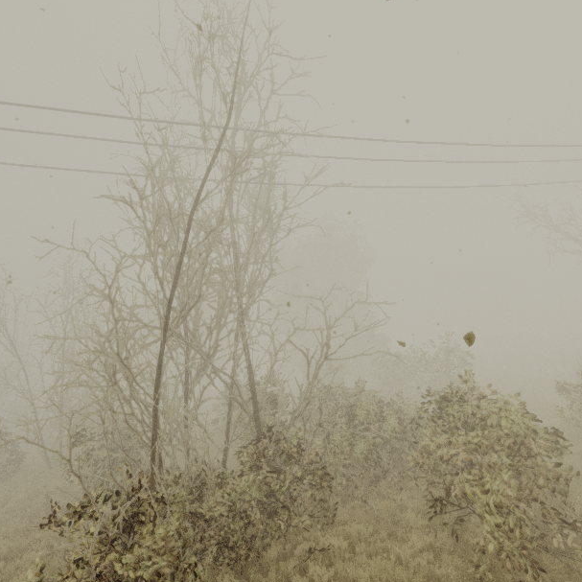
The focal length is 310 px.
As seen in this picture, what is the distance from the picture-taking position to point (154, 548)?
4214 millimetres

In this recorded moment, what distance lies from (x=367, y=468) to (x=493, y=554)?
11.4 feet

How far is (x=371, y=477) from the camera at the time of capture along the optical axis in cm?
901

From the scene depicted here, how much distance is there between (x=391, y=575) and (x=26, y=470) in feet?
59.4

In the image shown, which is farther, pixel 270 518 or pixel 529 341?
pixel 529 341

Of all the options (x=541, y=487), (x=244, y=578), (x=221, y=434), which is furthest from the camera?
(x=221, y=434)

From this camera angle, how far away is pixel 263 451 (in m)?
7.40

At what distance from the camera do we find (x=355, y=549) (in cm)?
653

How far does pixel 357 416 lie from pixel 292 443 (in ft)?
9.42

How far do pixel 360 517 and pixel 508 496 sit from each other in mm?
3262

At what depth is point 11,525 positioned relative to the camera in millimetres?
9102

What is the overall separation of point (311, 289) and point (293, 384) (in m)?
15.6

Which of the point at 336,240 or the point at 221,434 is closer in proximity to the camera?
the point at 221,434

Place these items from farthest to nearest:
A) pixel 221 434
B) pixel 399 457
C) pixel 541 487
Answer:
pixel 221 434 > pixel 399 457 > pixel 541 487

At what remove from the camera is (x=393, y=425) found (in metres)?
9.06

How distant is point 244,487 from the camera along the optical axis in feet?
21.5

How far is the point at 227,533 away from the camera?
5.98 metres

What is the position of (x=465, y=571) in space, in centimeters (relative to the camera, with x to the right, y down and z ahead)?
(300, 483, 516)

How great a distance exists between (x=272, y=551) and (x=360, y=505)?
9.58 feet

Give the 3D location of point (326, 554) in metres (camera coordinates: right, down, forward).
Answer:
(0.70, 5.22, 6.00)

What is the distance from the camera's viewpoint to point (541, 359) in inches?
1147

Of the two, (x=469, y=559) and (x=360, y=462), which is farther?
(x=360, y=462)
